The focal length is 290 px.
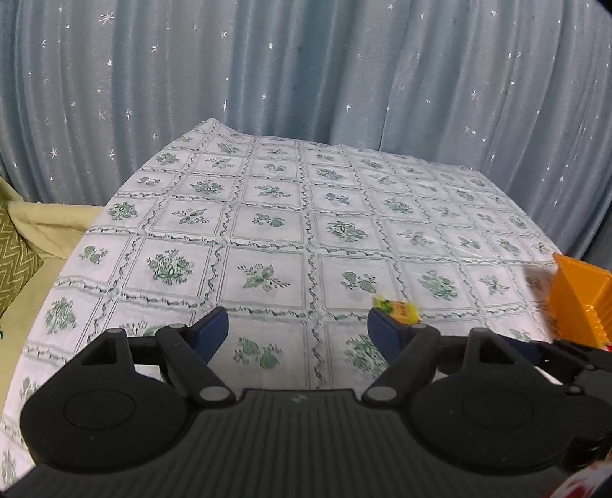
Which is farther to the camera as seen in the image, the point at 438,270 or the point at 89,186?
the point at 89,186

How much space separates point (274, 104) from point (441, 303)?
1.932 feet

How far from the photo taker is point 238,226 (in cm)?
34.3

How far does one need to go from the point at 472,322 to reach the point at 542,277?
223mm

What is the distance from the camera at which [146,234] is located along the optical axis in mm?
309

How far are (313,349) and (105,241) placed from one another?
0.872ft

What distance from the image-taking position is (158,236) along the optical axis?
1.011 feet

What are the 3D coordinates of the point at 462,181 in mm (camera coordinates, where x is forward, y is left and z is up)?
(594, -394, 145)

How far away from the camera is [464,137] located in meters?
0.66

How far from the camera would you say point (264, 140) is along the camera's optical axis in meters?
0.62

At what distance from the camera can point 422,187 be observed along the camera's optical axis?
51.9 centimetres

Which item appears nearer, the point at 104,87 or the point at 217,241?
the point at 217,241

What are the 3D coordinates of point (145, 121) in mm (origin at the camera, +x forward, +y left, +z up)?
(619, 398, 315)

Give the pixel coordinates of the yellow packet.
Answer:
[397,311]

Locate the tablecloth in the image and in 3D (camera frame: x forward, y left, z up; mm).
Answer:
(267, 214), at (370, 40, 37)

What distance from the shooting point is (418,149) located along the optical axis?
73.0 centimetres

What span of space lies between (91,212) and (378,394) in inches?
32.98

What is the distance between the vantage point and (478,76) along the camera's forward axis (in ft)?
1.80

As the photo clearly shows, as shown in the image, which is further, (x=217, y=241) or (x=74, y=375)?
(x=217, y=241)
